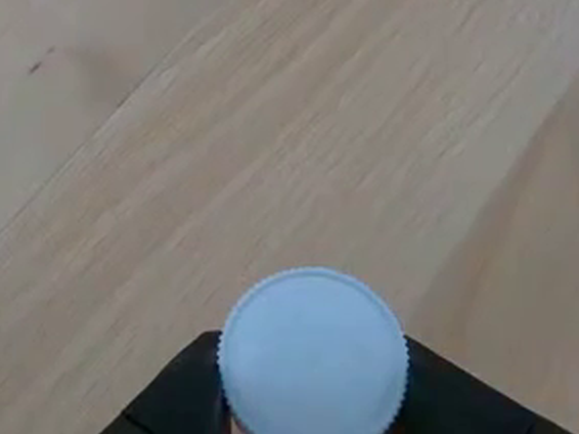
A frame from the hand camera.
Can you tell how far the spot at (x=25, y=299) is from the camera?
1) 5.8 inches
2) 10.7 inches
=> 1)
Range to the spot at (x=228, y=1)?
1) 2.1 inches
2) 7.0 inches
3) 3.8 inches
=> 2)
what is distance of the white-capped medicine bottle @ (x=314, y=363) to the camera
1) 1.8 inches
2) 3.5 inches
=> 2)
depth from camera for the spot at (x=64, y=326)
1) 4.1 inches
2) 5.8 inches
=> 2)
Kindly provide the distance between the spot at (x=25, y=299) and the spot at (x=228, y=1).
1) 3.6 inches
2) 1.8 inches
=> 1)
